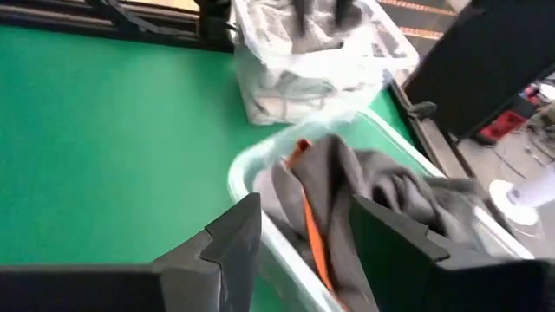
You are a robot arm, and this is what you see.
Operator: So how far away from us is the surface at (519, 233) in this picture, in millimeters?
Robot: 1614
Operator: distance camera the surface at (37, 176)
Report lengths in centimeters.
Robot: 32.7
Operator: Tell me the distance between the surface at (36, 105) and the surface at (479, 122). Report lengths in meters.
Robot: 2.177
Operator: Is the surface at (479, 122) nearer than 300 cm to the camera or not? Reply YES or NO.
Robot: YES
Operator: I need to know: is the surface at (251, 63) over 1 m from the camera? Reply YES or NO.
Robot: NO
